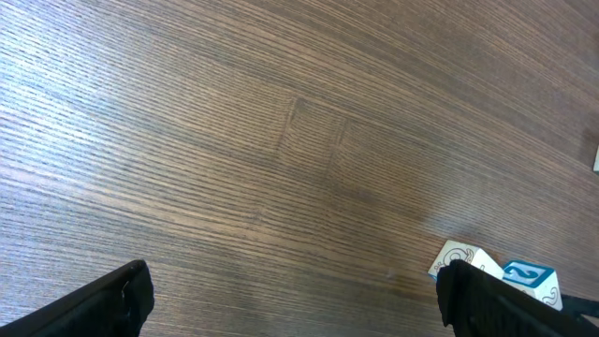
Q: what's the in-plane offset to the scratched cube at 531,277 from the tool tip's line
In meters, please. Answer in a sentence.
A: Move 0.165 meters to the right and 0.091 meters down.
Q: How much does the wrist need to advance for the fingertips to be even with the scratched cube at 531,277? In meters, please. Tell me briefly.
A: About 0.088 meters along the axis.
